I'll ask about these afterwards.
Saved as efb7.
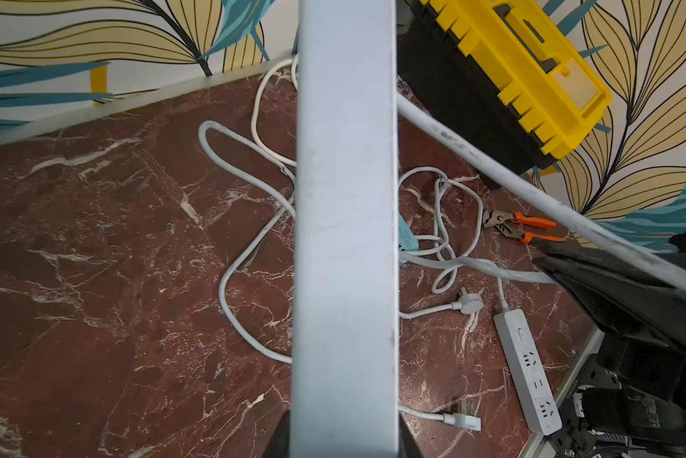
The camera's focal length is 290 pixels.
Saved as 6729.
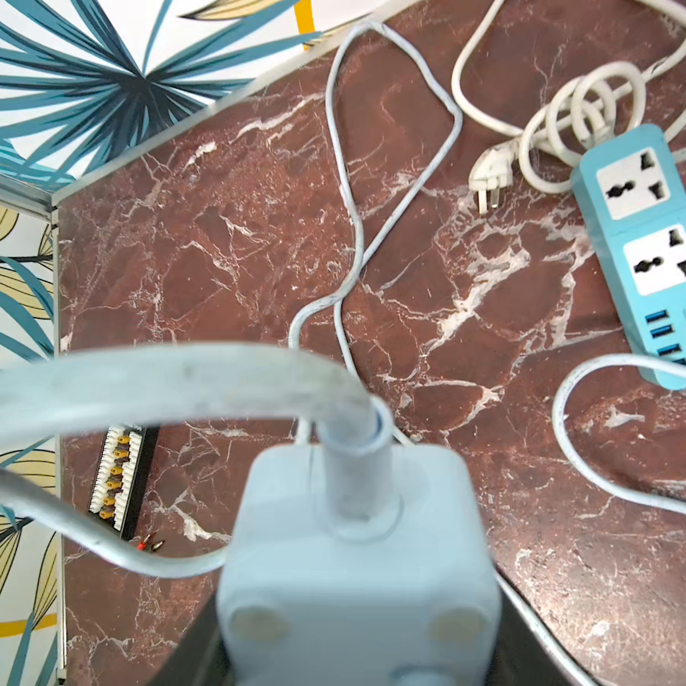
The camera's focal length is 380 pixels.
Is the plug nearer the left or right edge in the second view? Right.
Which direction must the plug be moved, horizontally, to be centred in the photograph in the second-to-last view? Left.
